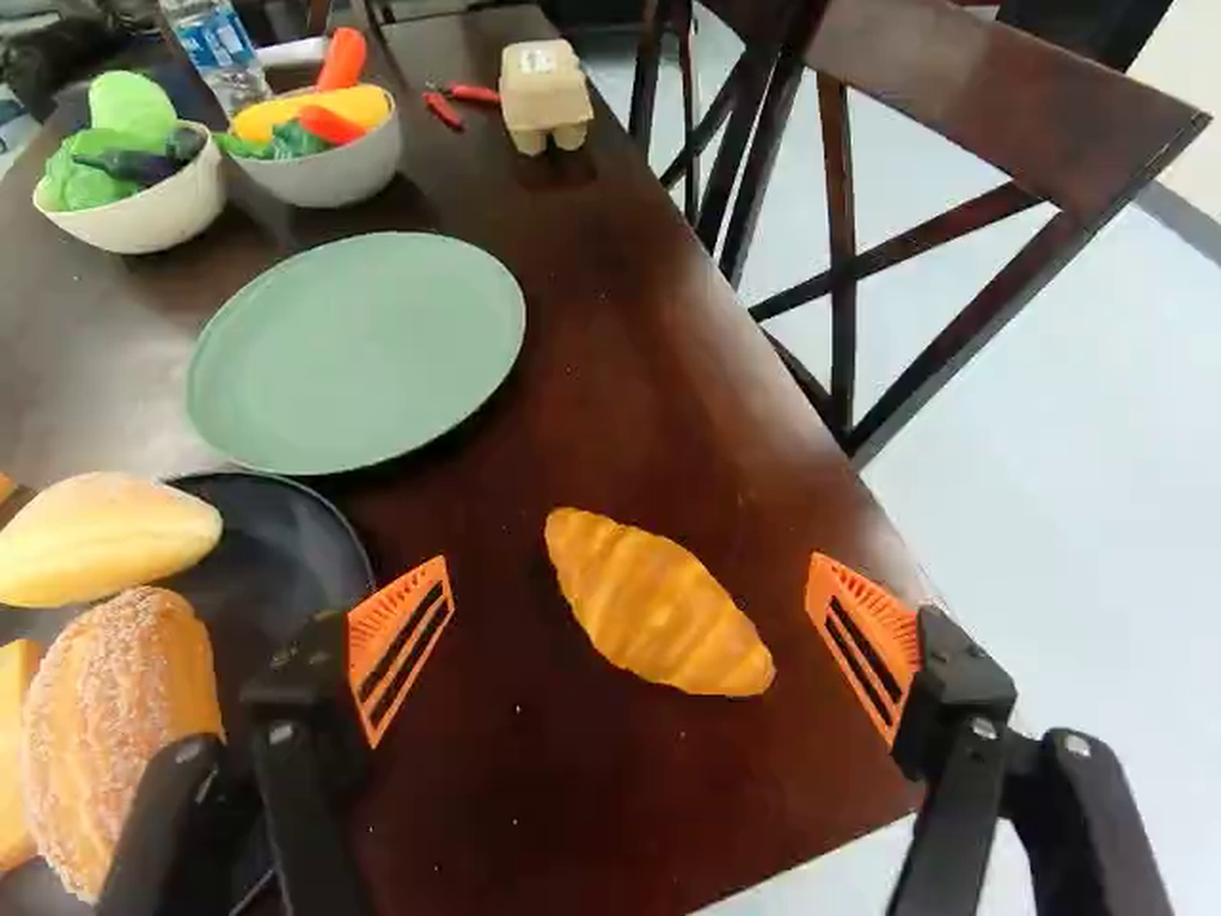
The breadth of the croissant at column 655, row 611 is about 6.6 cm.
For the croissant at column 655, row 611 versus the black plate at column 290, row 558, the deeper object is the black plate.
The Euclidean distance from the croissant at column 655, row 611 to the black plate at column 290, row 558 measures 23.0 cm.
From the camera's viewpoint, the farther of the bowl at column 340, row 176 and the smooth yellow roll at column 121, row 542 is the bowl.
